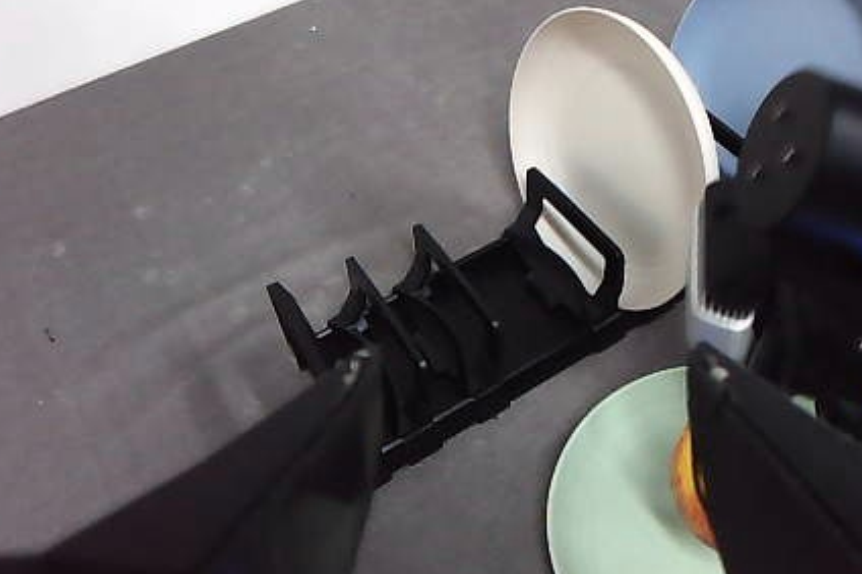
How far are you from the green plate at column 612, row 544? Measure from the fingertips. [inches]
17.2 in
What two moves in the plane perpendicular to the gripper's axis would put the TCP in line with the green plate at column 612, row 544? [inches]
right 1.7 in, down 11.8 in
